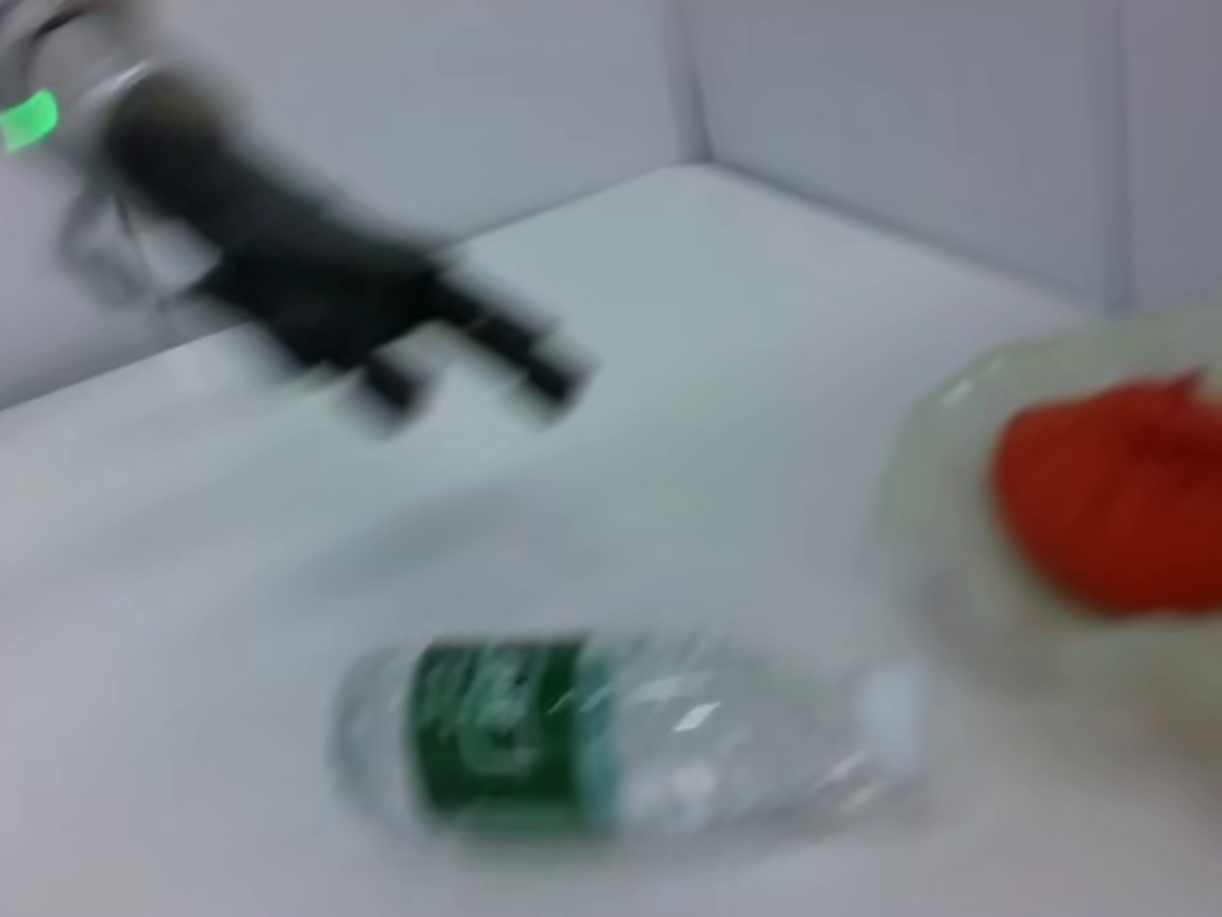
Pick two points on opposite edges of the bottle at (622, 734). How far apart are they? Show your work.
Physical size ~ 18.6 cm
Endpoints: (334, 726), (919, 743)
Size in pixels = sqrt((919 - 334)**2 + (743 - 726)**2) = 585 px
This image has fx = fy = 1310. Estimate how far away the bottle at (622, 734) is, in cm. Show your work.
Distance from the camera = focal length * physical size / size in pixels = 1310 * 18.6 / 585 = 41.7 cm
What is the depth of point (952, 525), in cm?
47.1
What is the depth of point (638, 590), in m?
0.524
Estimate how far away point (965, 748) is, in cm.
41.4
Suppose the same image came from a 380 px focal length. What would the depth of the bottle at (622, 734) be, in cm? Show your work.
Distance from the camera = focal length * physical size / size in pixels = 380 * 18.6 / 585 = 12.1 cm
